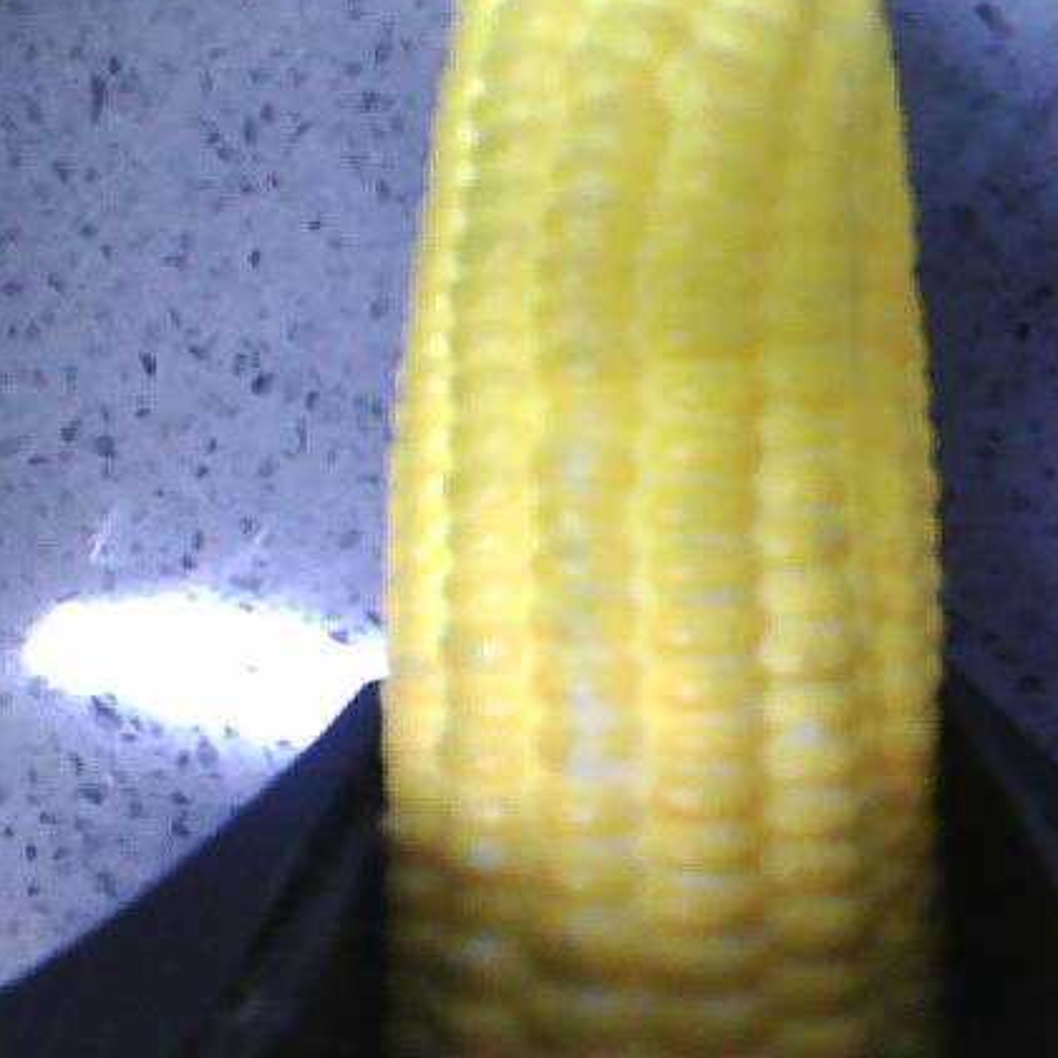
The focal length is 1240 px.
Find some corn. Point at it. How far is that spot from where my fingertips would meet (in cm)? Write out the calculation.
Where the fingertips would meet: at (666, 764), depth ≈ 11.7 cm
Corn: at (661, 686), depth ≈ 7.7 cm
Forward = object depth - fingertip depth = 7.7 - 11.7 = -4.0 cm
Right of the fingertips ≈ -0.1 cm
Down from the fingertips ≈ -1.6 cm
Straight-line distance = √(forward² + right² + down²) = √((-4.0)² + (-0.1)² + (-1.6)²) = 4.3 cm
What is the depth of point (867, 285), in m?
0.088
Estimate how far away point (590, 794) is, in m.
0.077
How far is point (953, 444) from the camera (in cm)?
13.1
